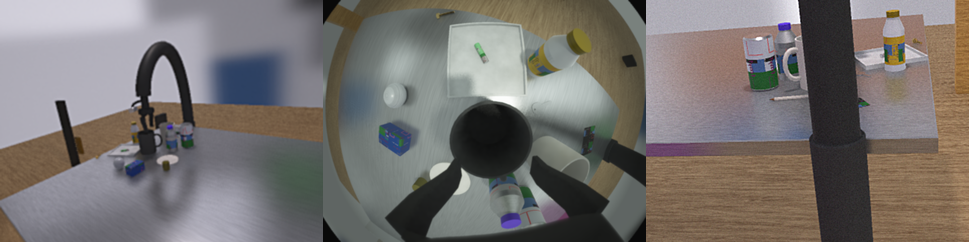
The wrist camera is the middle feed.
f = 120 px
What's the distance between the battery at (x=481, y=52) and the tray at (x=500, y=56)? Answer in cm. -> approx. 3.7 cm
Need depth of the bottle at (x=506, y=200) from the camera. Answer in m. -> approx. 0.146 m
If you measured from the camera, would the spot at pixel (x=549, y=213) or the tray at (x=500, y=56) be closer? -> the tray at (x=500, y=56)
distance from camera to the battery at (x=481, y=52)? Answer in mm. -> approx. 188 mm
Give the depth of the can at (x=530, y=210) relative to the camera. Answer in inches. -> approx. 6.7 in
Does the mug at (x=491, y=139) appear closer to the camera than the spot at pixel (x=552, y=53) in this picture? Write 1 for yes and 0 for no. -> 0
